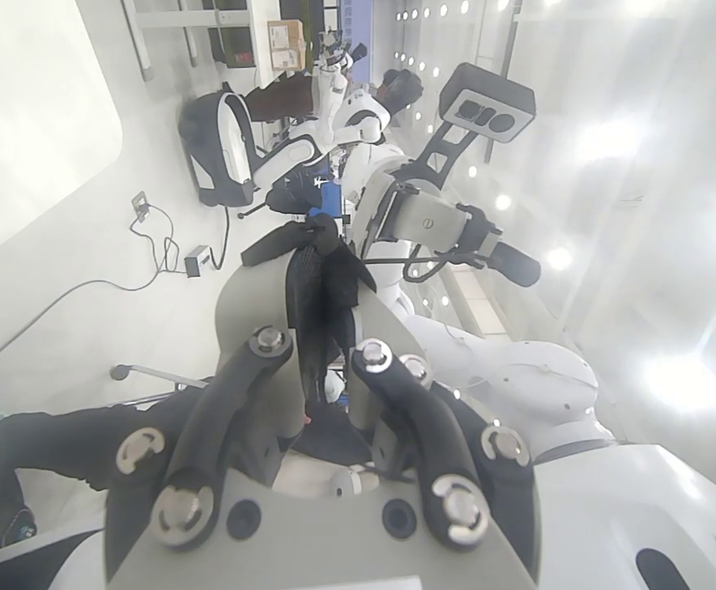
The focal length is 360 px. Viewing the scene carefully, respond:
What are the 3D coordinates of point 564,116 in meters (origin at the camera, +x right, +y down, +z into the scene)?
(2.326, -2.041, 4.114)

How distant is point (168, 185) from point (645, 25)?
422.7 centimetres

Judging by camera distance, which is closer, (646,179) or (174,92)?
(174,92)

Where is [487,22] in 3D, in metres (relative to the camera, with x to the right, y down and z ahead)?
(1.919, -4.111, 5.219)

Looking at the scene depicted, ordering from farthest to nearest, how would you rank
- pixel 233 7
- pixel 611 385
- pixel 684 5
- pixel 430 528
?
pixel 611 385
pixel 684 5
pixel 233 7
pixel 430 528

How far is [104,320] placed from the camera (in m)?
1.445

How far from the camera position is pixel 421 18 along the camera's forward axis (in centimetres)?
634.5

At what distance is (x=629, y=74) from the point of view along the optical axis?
337.6 cm

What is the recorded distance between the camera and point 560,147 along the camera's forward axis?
166.13 inches

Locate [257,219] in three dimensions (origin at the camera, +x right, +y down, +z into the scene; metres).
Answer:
(-1.031, -0.770, 3.509)

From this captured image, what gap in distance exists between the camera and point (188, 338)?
86.15 inches

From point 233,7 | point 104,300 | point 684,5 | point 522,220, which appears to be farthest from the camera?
point 522,220

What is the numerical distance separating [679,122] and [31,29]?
13.701ft

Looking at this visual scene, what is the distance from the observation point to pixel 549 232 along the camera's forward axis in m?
4.499

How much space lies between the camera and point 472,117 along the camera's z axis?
0.280m

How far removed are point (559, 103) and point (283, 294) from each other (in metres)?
5.199

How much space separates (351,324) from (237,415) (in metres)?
0.039

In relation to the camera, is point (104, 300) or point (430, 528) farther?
point (104, 300)

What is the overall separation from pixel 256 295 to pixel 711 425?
4200mm

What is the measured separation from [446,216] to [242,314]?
224mm

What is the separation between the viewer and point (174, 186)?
6.478ft

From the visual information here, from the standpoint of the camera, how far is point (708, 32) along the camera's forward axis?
279.2 centimetres

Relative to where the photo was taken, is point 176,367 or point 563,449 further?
point 176,367
